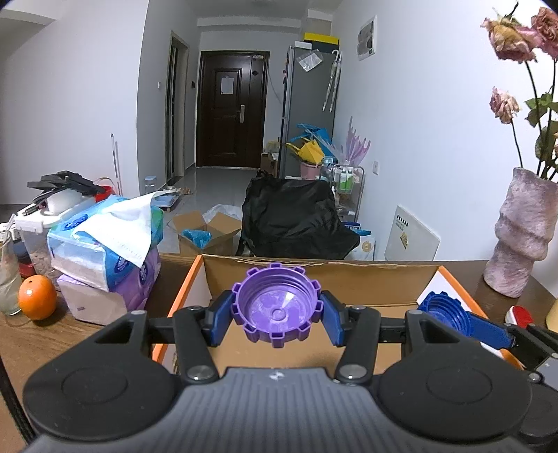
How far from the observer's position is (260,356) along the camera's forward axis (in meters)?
0.260

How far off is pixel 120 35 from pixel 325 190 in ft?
8.069

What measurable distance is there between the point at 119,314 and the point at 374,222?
1.653 metres

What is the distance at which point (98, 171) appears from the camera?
2169 millimetres

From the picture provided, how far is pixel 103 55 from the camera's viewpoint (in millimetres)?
1671

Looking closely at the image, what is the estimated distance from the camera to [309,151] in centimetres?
238.3

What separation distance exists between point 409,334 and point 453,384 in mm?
35

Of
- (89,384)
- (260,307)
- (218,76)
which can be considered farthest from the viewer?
(218,76)

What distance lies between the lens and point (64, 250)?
0.218 meters

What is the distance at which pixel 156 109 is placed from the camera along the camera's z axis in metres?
2.491

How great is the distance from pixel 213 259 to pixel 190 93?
13.751ft

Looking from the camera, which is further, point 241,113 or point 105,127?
point 241,113

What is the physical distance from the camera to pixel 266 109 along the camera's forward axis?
4124 millimetres

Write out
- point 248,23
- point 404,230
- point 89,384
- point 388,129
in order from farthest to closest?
1. point 248,23
2. point 388,129
3. point 404,230
4. point 89,384

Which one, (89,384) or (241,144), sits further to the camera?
(241,144)

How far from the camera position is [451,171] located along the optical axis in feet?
2.951

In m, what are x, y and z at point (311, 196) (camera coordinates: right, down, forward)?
(0.179, -0.195, 1.400)

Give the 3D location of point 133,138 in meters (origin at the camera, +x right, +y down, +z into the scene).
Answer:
(-1.394, -0.909, 2.114)

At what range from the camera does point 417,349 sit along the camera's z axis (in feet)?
0.219

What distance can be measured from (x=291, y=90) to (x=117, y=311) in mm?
2761

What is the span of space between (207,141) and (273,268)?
15.046ft

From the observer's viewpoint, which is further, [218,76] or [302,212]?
[218,76]

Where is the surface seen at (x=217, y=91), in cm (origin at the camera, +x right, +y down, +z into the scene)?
(-102.7, -240.7, 390.3)
